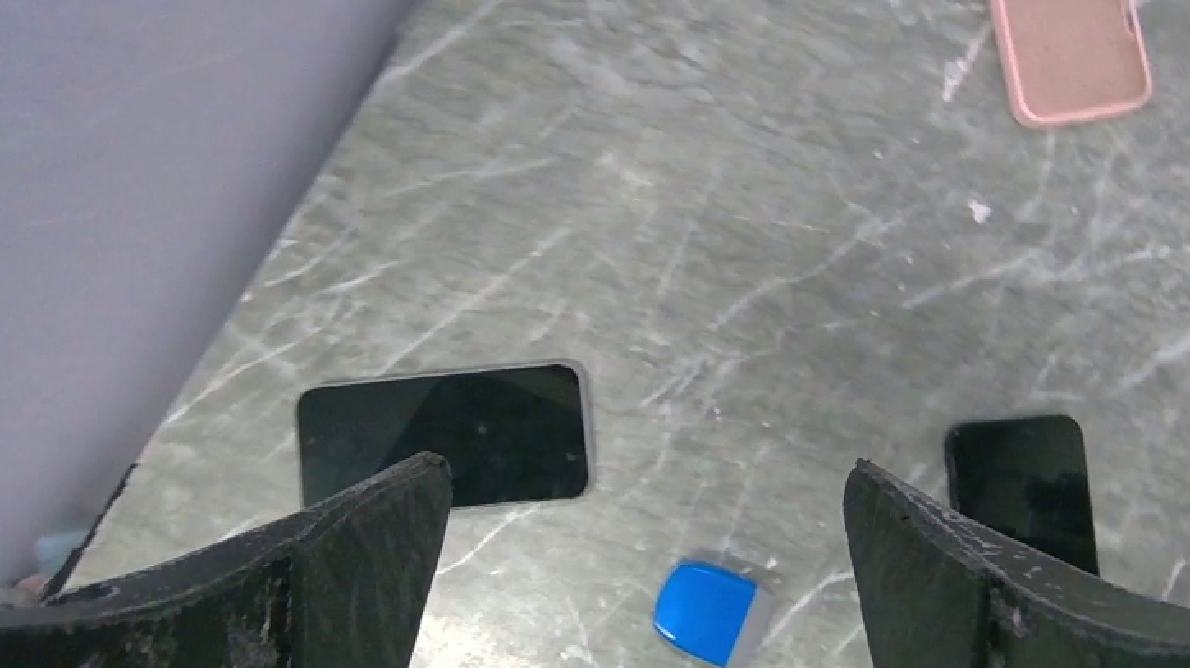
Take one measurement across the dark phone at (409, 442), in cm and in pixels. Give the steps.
Actual size ≈ 14.8 cm
Opposite edges: (300, 450), (587, 429)
Size in pixels = √((587 − 300)² + (450 − 429)²) = 288 px
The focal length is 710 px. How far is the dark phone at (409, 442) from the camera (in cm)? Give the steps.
Depth = focal length × actual size / size in pixels = 710 × 14.8 / 288 = 36.5 cm
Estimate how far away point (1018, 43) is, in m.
0.394
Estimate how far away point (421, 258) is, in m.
0.378
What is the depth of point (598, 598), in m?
0.363
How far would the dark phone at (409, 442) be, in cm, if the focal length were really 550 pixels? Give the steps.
Depth = focal length × actual size / size in pixels = 550 × 14.8 / 288 = 28.3 cm
